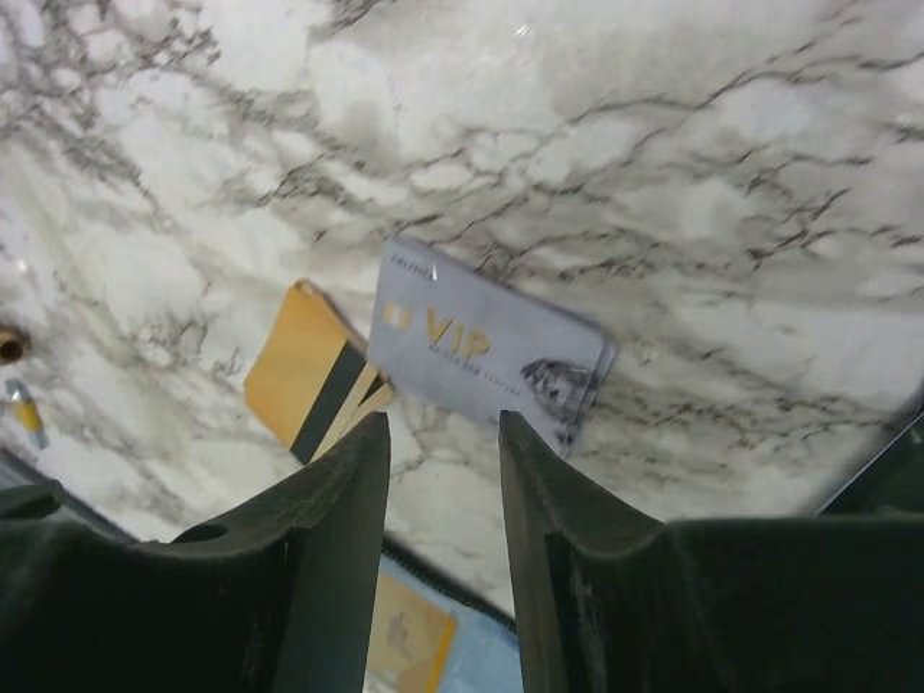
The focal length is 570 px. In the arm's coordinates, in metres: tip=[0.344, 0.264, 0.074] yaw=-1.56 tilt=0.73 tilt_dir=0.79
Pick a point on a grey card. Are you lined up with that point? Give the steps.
Grey card: pixel (459, 340)
Where the gripper would land if it went straight down: (535, 354)
Error right in the image ≈ -0.028 m
Error up in the image ≈ 0.000 m
Image right, in the arm's axes = (cos(yaw), sin(yaw)) = (cos(-1.56), sin(-1.56)) = (0.011, -1.000)
Image up, in the arm's axes = (-sin(yaw), cos(yaw)) = (1.000, 0.011)
Move = error right · image right + error up · image up = -0.028 · (0.011, -1.000) + 0.000 · (1.000, 0.011) = (0.000, 0.028) m
Goal = tip + move = (0.344, 0.264) + (0.000, 0.028) = (0.344, 0.292) m
Length of the move = √(0.000² + 0.028²) = 0.028 m
Lined up (within 0.02 m)? 0.028 ≥ 0.02, so no
